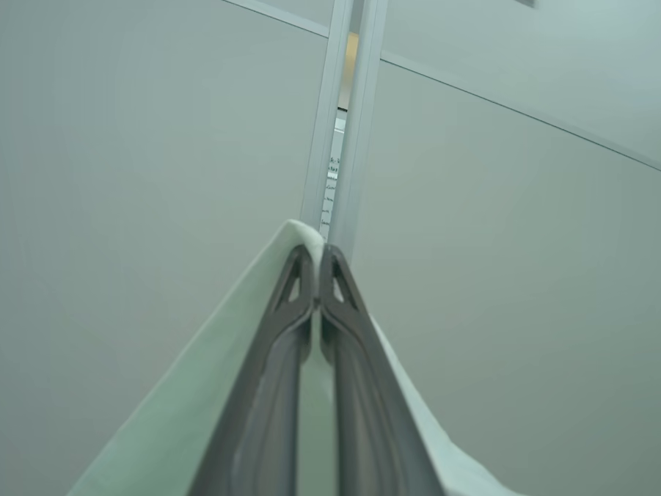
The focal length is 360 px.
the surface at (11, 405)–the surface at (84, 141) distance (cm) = 31
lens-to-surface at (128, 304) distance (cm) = 40
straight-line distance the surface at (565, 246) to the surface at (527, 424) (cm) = 31
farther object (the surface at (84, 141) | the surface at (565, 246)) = surface at (565, 246)
